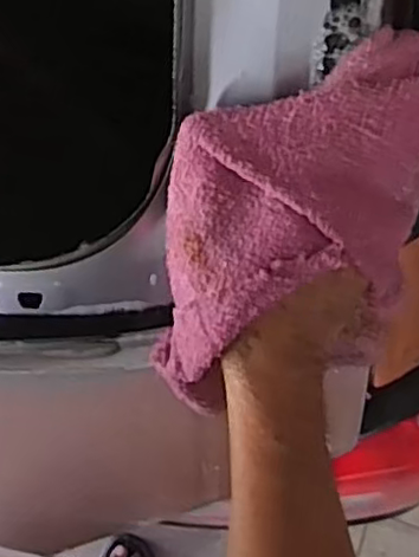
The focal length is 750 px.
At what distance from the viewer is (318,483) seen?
422 millimetres

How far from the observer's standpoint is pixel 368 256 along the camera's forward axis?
1.266ft

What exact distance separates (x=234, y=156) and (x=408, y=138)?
0.294 ft

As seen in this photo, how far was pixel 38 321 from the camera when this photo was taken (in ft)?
1.439

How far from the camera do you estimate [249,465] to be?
41.1 cm

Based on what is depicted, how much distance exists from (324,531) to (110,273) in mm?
184

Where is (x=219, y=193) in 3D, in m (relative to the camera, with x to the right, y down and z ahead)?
(0.005, -0.042, 0.369)

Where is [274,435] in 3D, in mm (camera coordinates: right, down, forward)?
(34, 82, 401)

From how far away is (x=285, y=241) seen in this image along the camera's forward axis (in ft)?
1.199

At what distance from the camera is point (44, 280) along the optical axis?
0.428 meters

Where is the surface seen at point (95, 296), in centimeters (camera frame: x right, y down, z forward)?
(-6.5, 1.0, 43.1)

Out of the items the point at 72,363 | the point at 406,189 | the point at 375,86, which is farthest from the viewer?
the point at 72,363

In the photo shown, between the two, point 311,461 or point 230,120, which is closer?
point 230,120

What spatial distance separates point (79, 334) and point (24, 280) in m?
0.046

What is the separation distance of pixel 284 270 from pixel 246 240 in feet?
0.077

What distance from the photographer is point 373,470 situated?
22.63 inches

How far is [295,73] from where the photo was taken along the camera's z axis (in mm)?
372

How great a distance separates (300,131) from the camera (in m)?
0.358

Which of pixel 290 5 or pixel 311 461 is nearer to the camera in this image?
pixel 290 5

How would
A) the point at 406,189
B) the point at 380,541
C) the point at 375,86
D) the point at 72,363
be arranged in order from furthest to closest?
the point at 380,541
the point at 72,363
the point at 406,189
the point at 375,86

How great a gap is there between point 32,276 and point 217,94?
0.480 ft

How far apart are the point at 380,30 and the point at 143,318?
20.6 centimetres
